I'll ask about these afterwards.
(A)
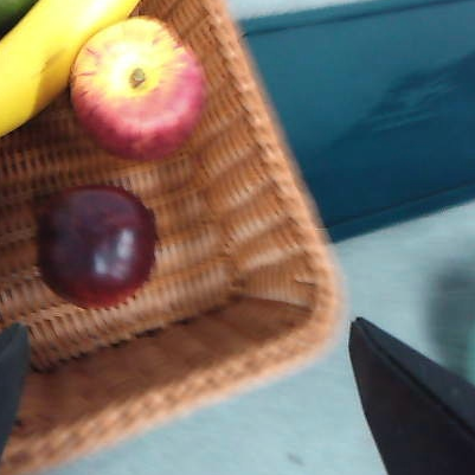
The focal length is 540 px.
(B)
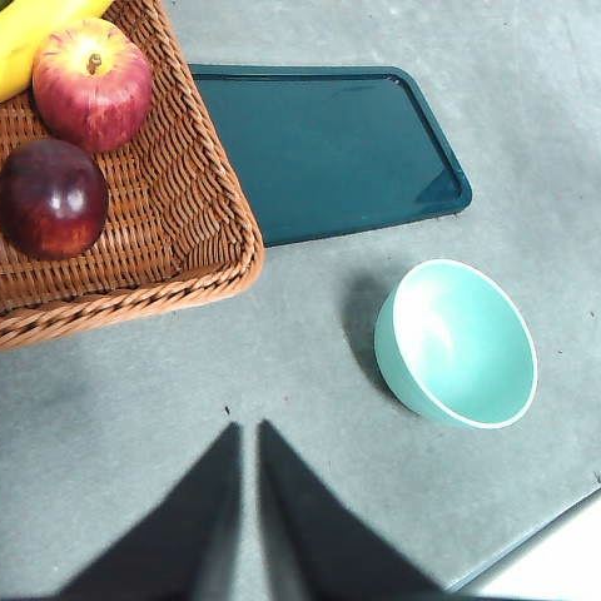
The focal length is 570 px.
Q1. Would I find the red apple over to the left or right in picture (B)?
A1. Left

